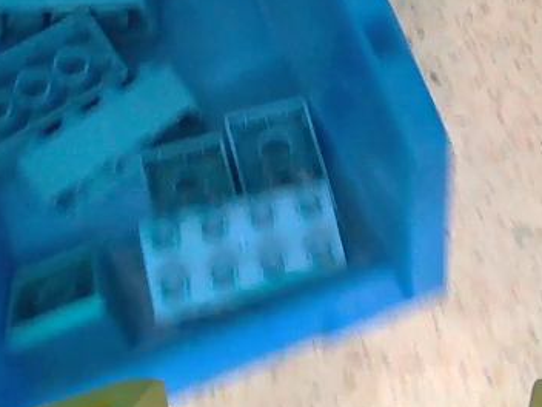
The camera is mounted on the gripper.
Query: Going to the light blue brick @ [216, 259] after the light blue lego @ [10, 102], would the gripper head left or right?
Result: right
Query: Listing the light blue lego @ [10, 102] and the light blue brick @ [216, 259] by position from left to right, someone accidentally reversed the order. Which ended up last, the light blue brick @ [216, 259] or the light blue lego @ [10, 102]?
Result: the light blue lego
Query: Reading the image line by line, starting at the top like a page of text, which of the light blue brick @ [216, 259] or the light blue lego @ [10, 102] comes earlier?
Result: the light blue lego
